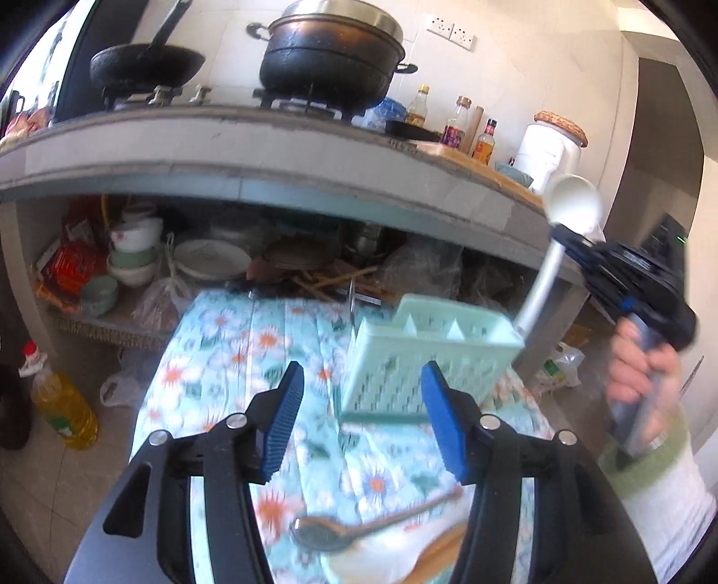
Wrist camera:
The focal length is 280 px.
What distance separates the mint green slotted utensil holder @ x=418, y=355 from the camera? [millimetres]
248 millimetres
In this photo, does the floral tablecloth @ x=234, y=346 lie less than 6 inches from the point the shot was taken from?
Nope
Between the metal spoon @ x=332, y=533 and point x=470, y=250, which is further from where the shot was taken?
Point x=470, y=250
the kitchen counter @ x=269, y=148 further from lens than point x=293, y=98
Nope
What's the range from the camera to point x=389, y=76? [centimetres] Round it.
40 centimetres
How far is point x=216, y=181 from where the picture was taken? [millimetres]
300 millimetres
